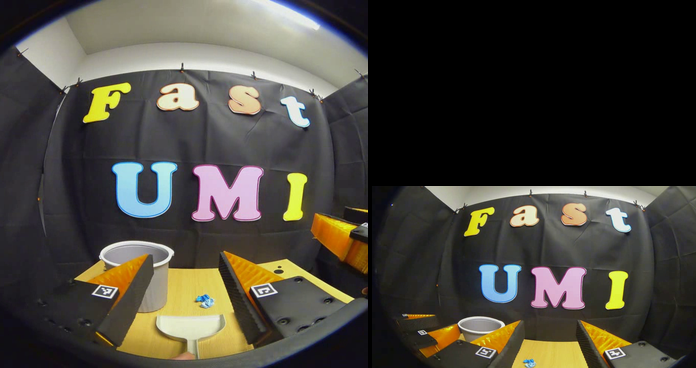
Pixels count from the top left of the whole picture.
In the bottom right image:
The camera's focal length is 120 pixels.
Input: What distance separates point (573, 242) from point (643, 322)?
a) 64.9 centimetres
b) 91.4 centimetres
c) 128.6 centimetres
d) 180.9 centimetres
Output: b
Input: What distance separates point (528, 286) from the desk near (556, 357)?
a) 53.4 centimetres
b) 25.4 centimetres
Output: a
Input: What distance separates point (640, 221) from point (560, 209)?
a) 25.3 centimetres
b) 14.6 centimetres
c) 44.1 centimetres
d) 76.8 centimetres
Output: d
